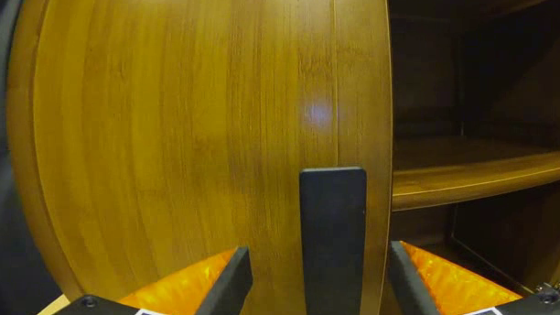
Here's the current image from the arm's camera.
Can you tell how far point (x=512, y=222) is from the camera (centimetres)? 34.4 cm from the camera.
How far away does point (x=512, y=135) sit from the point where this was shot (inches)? Roughly 12.6 in.
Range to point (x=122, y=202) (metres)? Depth: 0.176 m.
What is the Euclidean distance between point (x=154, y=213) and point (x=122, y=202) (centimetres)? Roughly 2.5 cm in a straight line.
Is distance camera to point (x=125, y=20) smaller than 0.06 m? no
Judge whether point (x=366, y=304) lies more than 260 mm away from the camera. no
